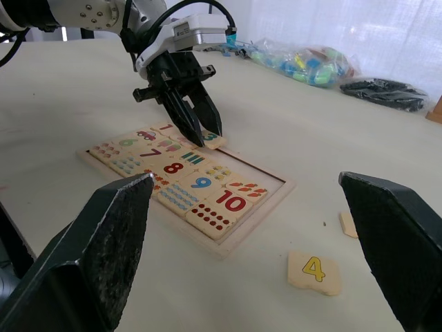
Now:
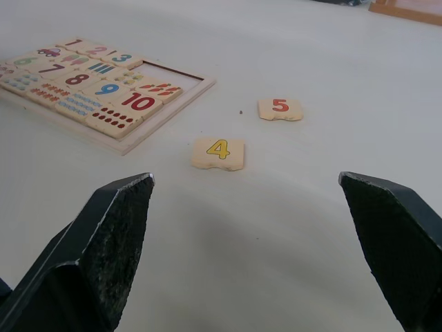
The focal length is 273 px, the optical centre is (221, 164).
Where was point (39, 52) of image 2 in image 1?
[138, 134]
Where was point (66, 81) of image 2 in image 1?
[164, 169]
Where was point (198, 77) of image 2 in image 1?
[280, 178]
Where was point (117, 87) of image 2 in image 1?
[209, 181]
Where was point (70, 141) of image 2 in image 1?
[173, 236]
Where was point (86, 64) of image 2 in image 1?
[179, 152]
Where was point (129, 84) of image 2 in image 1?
[220, 180]
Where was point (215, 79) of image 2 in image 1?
[295, 183]
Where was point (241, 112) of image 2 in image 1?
[324, 224]
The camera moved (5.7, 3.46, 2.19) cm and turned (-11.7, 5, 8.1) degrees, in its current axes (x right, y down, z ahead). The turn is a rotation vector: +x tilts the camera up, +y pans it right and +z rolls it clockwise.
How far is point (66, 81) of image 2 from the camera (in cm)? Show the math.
Match in image 1: (164, 169)
Lens distortion: small
Without the rotation = (164, 169) rotated by (11.7, -5, -8.1) degrees = (135, 122)
Shift in x = 135 − 66 = 69 px
Pixels from centre = 135 − 221 = -86 px
Depth = (focal length × move right − pixels from centre × move ahead) / shift = (273 × 5.7 − (-86) × 2.19) / 69 = (1556.1 − (-188.34)) / 69 = 1744.44 / 69 = 25.3 cm
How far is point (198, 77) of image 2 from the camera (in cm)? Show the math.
Match in image 1: (280, 178)
Lens distortion: small
Without the rotation = (280, 178) rotated by (11.7, -5, -8.1) degrees = (254, 115)
Shift in x = 254 − 198 = 56 px
Pixels from centre = 254 − 221 = 33 px
Depth = (focal length × move right − pixels from centre × move ahead) / shift = (273 × 5.7 − 33 × 2.19) / 56 = (1556.1 − 72.27) / 56 = 1483.83 / 56 = 26.5 cm
